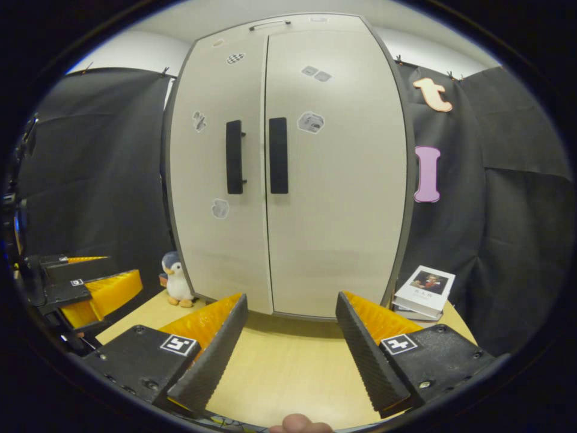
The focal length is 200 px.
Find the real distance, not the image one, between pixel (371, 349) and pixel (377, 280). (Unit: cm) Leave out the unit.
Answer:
31.9
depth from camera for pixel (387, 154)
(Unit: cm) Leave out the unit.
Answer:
27.1
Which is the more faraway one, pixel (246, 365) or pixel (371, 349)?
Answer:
pixel (246, 365)
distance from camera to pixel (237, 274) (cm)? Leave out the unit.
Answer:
40.4
